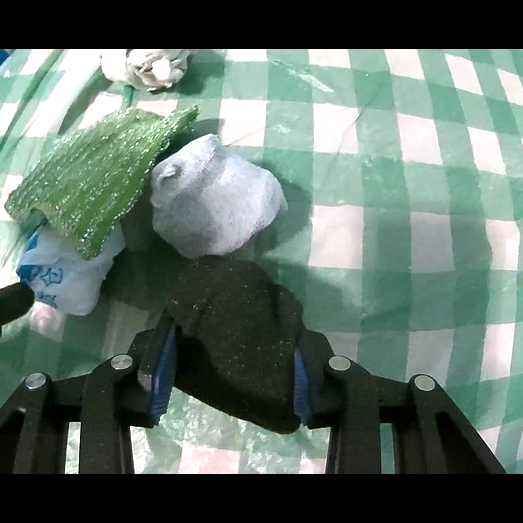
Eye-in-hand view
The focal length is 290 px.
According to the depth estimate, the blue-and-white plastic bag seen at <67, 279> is 11.2 centimetres from the camera.
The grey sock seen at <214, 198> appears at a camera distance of 11.5 centimetres.
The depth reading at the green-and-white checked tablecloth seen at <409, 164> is 15.7 centimetres.
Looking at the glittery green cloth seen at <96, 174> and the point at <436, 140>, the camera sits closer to the glittery green cloth seen at <96, 174>.
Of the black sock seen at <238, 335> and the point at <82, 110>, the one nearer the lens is the black sock seen at <238, 335>.
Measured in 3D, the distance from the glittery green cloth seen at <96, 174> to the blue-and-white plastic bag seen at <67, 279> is 5.0 centimetres.
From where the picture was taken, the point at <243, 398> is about 9.1 centimetres away.
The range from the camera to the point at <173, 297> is 10.3 centimetres.
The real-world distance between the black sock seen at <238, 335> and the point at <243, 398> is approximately 2.2 centimetres.
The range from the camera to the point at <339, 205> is 15.7 centimetres.
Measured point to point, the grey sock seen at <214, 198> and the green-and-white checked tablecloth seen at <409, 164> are 12.2 centimetres apart.
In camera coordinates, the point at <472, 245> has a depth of 14.7 centimetres.
